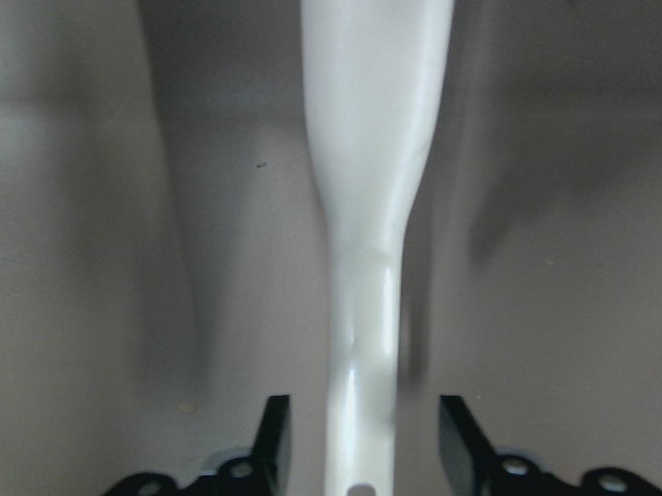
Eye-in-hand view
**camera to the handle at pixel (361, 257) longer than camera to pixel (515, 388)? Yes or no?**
No

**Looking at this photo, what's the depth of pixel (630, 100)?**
18.6 cm

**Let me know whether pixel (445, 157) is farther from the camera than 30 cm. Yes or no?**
No

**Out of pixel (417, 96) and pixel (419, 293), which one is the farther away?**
Pixel (419, 293)

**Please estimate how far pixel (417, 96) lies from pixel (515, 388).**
18.1 cm

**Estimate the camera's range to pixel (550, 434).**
26.7 cm

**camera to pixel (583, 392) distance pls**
25.4 cm

